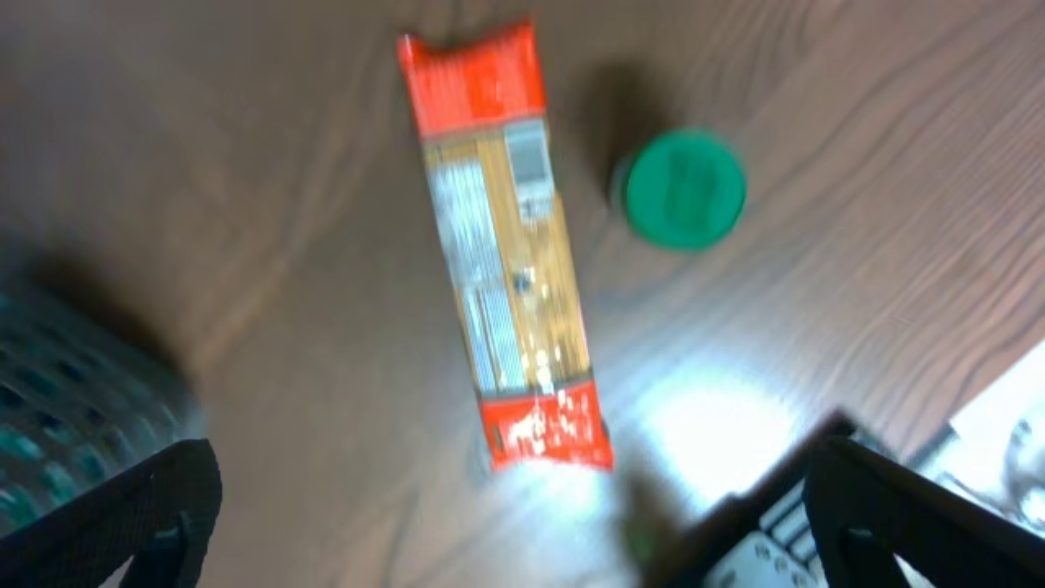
Prompt: If your eyes travel up the frame, which of the green-lidded jar or the orange pasta packet at (477, 89) is the final one they meet?
[A] the orange pasta packet
[B] the green-lidded jar
Response: A

Prompt: Knock the green-lidded jar into the orange pasta packet at (477, 89): which way does the orange pasta packet at (477, 89) go on camera, left or right?
[A] right
[B] left
Response: B

Prompt: Would denying that the green-lidded jar is to the right of the orange pasta packet at (477, 89) be a mistake?
[A] no
[B] yes
Response: B

